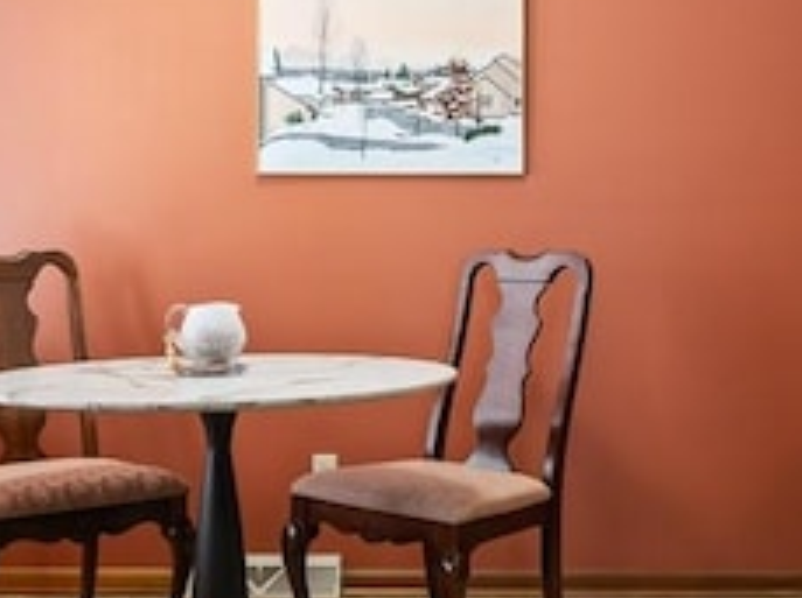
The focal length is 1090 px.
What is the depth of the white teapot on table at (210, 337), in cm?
219.3
